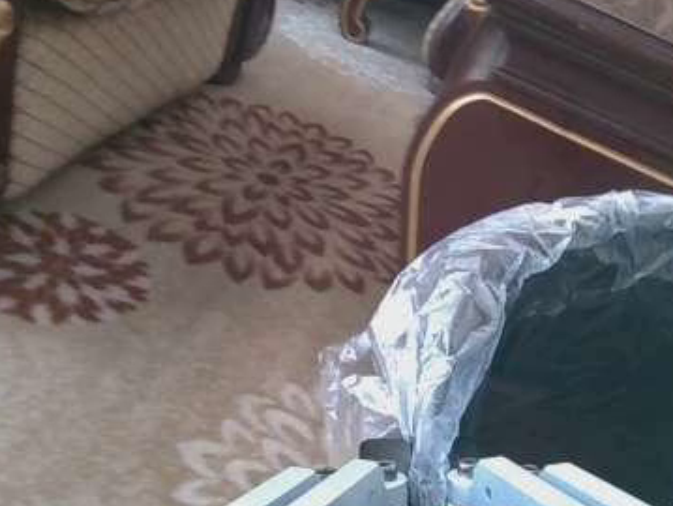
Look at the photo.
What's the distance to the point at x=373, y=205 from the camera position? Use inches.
51.0 in
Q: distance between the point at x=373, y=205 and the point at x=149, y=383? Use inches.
23.8 in
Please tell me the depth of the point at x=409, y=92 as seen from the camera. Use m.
1.827 m
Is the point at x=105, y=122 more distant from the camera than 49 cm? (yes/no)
Yes
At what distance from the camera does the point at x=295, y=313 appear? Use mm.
979 mm
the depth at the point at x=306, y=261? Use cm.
108.6 cm
